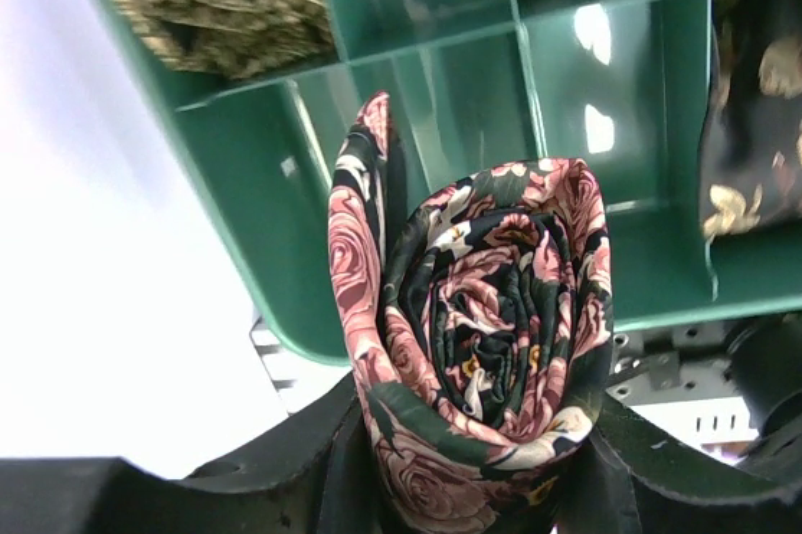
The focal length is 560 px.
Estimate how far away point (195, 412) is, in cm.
40.0
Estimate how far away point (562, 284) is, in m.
0.113
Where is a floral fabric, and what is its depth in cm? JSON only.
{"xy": [478, 323], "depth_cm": 11.3}
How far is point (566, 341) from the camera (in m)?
0.104
